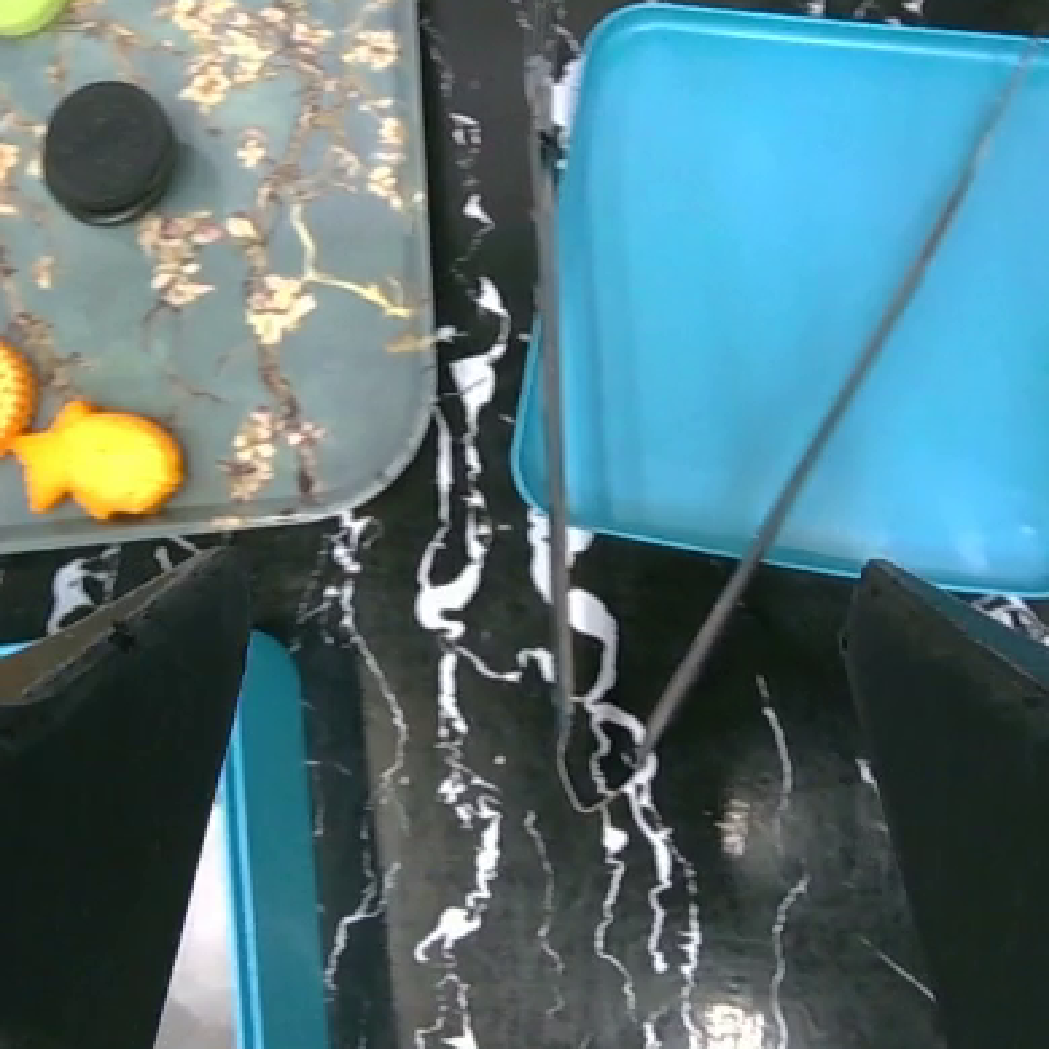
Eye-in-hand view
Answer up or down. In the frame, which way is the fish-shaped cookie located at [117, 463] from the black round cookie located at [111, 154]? down
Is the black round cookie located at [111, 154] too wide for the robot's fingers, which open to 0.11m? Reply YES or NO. NO
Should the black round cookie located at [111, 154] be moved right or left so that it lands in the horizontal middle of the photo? right
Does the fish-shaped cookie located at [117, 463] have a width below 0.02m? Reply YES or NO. NO
